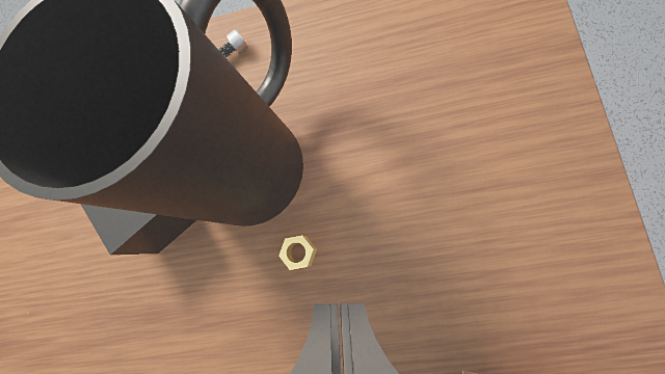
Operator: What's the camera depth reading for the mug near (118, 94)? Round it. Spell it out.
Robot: Five inches.
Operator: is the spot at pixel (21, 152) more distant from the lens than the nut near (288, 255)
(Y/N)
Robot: N.
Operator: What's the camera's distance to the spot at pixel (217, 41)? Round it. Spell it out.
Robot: Eight inches.
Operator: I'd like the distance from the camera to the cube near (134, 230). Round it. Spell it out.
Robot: Six inches.
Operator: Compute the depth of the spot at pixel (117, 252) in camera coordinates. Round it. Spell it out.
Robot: Six inches.
